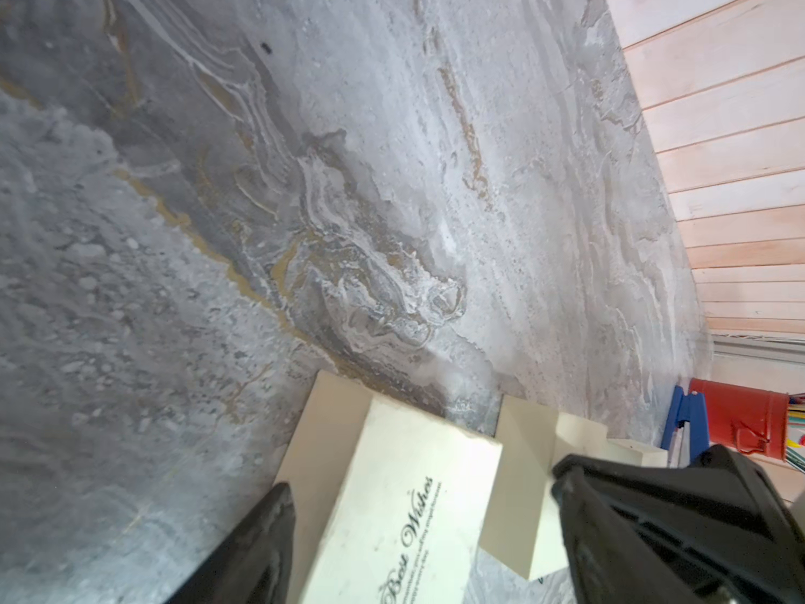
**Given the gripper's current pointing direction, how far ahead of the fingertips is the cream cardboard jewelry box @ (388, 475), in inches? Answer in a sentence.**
The approach-axis offset between the TCP and the cream cardboard jewelry box @ (388, 475) is 0.4in.

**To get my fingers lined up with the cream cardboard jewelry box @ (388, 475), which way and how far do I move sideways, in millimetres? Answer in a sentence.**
The arm's lateral step to align the jaws with the cream cardboard jewelry box @ (388, 475) is 11mm left.

